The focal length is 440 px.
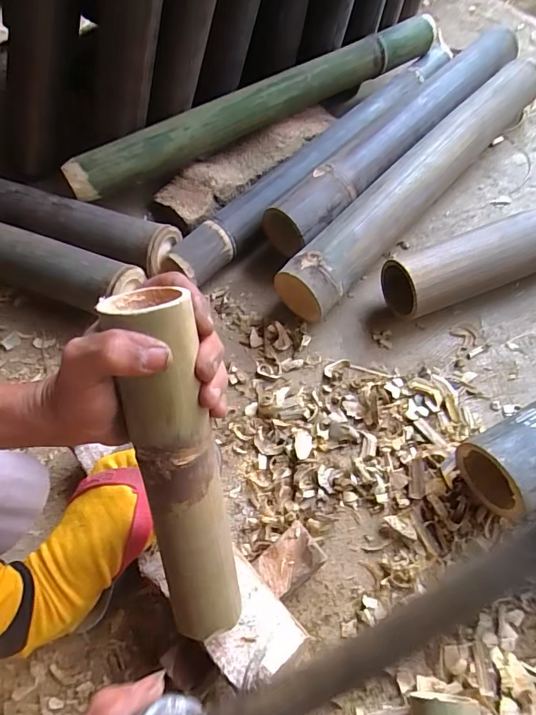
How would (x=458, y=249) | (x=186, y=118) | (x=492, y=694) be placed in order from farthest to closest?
(x=186, y=118) > (x=458, y=249) > (x=492, y=694)

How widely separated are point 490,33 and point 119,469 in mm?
827

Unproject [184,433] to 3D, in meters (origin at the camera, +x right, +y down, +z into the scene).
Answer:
(-0.049, 0.044, 0.254)

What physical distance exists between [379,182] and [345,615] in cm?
50.5

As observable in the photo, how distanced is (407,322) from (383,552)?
0.272 m

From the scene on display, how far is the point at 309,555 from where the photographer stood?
404 millimetres

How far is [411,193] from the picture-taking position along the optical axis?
0.558 m

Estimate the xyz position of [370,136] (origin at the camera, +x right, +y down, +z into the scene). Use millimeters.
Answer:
(144, -309, 609)

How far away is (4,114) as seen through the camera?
978 millimetres

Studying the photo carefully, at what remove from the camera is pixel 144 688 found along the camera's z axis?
223mm

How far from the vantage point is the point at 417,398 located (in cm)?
49.9

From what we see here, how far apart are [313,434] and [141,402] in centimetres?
27.6

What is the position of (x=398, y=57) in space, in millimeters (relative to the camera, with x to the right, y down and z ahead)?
(200, -462, 670)

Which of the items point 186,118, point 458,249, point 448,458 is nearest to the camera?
point 448,458

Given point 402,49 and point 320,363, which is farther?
point 402,49

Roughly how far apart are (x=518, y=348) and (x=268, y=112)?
1.595 feet

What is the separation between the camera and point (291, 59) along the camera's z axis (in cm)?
65.0

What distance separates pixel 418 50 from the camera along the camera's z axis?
0.671 m

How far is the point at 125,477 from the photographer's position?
37.4 centimetres

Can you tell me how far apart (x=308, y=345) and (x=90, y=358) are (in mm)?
356

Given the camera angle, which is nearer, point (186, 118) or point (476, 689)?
point (476, 689)

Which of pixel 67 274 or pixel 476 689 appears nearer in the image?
pixel 476 689

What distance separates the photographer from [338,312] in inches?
22.83
